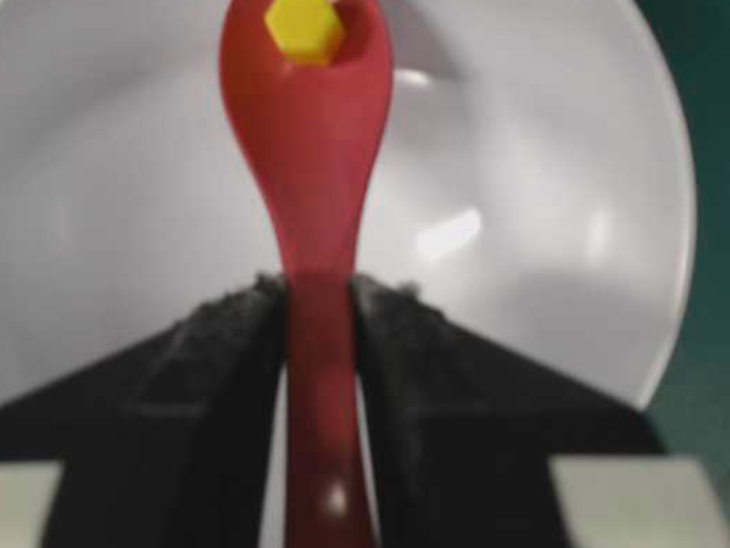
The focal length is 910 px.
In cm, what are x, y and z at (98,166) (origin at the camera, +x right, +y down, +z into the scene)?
(-6.6, -2.6, 22.1)

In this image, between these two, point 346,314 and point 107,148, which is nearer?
point 346,314

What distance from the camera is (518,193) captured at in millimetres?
217

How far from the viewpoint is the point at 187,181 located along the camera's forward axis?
0.771ft

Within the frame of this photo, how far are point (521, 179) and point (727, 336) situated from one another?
7.4 centimetres

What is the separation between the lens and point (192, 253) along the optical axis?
0.788ft

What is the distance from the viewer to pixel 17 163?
20.3 cm

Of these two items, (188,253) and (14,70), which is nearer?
(14,70)

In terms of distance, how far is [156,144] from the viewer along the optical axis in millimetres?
228

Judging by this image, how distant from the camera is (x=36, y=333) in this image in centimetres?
21.6

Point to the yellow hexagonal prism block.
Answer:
[301, 23]

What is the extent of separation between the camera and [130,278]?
0.769ft

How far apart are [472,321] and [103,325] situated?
0.309 feet

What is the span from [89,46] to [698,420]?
0.595ft

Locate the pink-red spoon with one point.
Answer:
(314, 154)

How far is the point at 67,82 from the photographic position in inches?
8.04

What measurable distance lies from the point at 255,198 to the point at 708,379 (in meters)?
0.129

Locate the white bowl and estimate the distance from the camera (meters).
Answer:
[89,197], 0.222 meters

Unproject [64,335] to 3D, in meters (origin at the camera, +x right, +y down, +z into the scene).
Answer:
(-0.074, 0.015, 0.222)

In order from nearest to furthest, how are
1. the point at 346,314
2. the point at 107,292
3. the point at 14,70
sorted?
the point at 346,314, the point at 14,70, the point at 107,292
